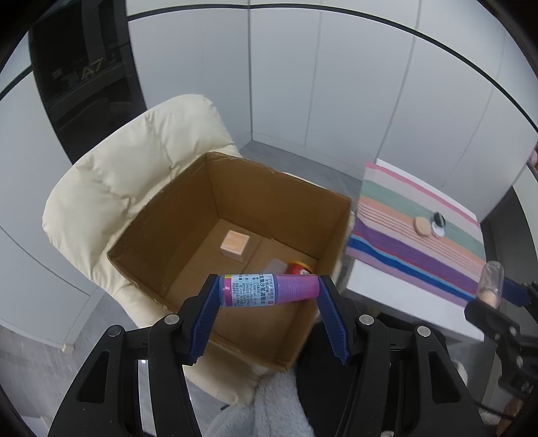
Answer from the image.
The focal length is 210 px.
Question: From the camera, how far is the striped cloth? Report lengths in inches. Return JSON.
Answer: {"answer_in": 22.0}

Question: How far are the striped cloth at (406, 201) and the pink cap at (294, 287) from each other? Report lengths in inches. Return JSON.
Answer: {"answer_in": 24.9}

Question: How wide is the pink cap, so I know how far to open the claw? Report lengths in inches. Return JSON.
Answer: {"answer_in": 0.6}

